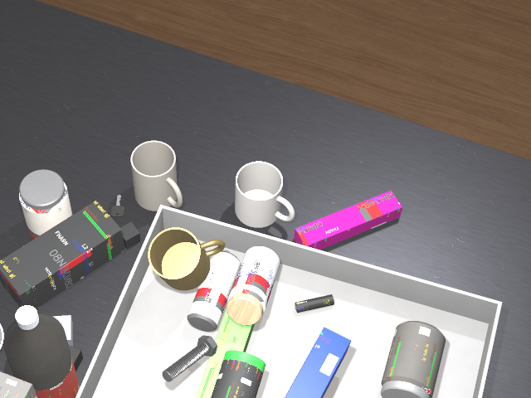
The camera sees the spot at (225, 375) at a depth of 1.66 meters.
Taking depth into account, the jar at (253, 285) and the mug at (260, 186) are 0.27 meters apart.
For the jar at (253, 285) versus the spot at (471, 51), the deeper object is the spot at (471, 51).
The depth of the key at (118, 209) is 1.93 meters.
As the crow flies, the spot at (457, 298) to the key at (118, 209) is 0.62 meters.
